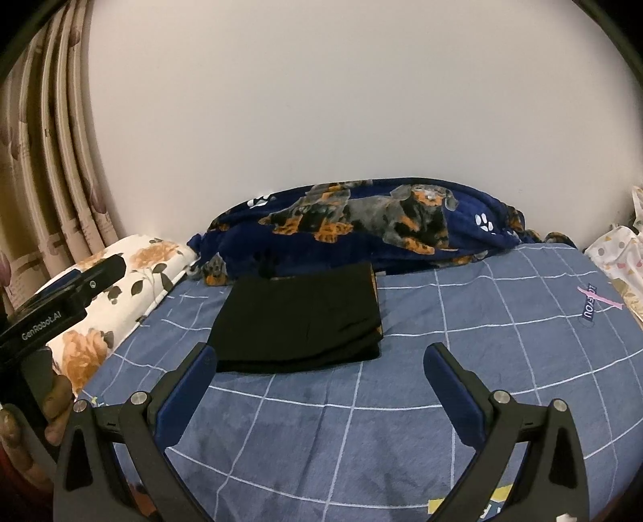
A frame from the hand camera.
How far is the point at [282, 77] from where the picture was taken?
Roughly 47.0 centimetres
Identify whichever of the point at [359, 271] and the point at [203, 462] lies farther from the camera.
The point at [359, 271]
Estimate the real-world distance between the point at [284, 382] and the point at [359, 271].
Roughly 22.3 centimetres
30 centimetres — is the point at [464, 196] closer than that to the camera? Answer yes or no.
No
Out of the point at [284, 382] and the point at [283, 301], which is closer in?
The point at [284, 382]
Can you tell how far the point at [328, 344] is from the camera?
Roughly 33.0 centimetres
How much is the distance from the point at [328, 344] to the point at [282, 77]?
Roughly 61.2 centimetres
